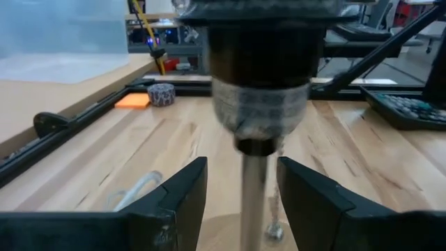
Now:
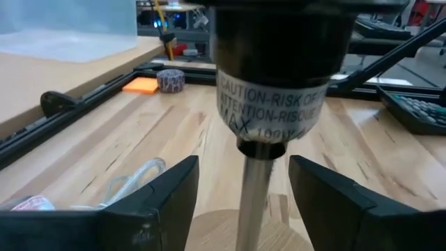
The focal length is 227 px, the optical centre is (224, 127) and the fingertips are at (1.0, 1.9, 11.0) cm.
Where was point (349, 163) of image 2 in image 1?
[337, 161]
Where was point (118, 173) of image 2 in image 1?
[111, 187]
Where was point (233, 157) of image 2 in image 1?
[223, 164]
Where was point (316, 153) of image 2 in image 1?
[304, 153]
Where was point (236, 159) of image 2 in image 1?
[227, 165]
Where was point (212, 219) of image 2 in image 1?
[216, 225]
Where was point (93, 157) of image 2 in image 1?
[86, 173]
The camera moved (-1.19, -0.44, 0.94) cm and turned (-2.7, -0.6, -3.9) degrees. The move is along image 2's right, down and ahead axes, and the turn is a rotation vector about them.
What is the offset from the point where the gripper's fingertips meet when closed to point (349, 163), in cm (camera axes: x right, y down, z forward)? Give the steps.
Match in image 1: (337, 161)
Lens distortion: small
With the camera's turn undone = (337, 161) rotated by (2.7, 0.6, 3.9) degrees = (337, 158)
Disparity in x = 337 - 349 = -12 px
Pixels from centre = 337 - 224 = 113 px
Depth = (focal length * move right - pixels from centre * move ahead) / disparity = (227 * (-1.19) - 113 * 0.94) / (-12) = (-270.13 - 106.22) / (-12) = -376.35 / (-12) = 31.4 cm
Right of the camera: about 17.5 cm
Down from the camera: about 5.0 cm
Offset = (right, down, depth) - fingertips = (17.5, 5.0, 31.4) - (1.0, 1.9, 11.0) = (16.5, 3.1, 20.4) cm
Between the fingers? no
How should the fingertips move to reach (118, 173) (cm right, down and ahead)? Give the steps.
Match in image 1: (111, 187)
Lens distortion: small
With the camera's turn undone = (111, 187) rotated by (2.7, 0.6, 3.9) degrees = (112, 168)
Disparity in x = 112 - 118 = -6 px, too small to triangulate
Depth by eye: about 27.7 cm
Right of the camera: about -13.2 cm
Down from the camera: about 5.7 cm
Offset = (right, down, depth) - fingertips = (-13.2, 5.7, 27.7) - (1.0, 1.9, 11.0) = (-14.2, 3.8, 16.7) cm
Between the fingers? no
